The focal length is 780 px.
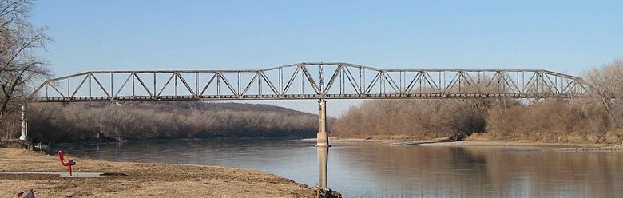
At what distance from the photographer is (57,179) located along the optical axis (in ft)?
90.0

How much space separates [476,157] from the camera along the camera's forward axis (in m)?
67.3

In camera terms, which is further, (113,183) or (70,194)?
(113,183)

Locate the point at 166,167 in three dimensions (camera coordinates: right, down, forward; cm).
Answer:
(-688, 324, 3716)

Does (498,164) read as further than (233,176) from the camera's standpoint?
Yes

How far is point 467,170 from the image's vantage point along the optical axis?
1928 inches

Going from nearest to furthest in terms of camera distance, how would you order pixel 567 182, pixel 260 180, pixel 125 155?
pixel 260 180 < pixel 567 182 < pixel 125 155

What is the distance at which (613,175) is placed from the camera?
141 feet

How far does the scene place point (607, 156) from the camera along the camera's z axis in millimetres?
66938

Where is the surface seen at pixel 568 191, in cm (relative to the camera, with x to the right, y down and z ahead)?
(1113, 400, 3397)

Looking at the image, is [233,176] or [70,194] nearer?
[70,194]

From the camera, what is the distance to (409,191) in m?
34.6

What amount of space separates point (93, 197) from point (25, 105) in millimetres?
61289

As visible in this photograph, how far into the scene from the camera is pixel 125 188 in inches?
958

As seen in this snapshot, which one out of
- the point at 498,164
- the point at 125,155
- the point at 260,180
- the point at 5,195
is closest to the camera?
the point at 5,195

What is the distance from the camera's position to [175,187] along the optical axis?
25.4m

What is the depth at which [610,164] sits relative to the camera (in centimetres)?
5422

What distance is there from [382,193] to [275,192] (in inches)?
351

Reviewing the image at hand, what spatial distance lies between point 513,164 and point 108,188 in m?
36.9

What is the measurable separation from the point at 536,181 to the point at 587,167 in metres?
13.0

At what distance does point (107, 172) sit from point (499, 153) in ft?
170

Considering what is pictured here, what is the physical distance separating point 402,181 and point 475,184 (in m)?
3.72

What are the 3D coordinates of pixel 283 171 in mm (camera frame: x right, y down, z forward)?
(-1797, 4582, 49656)
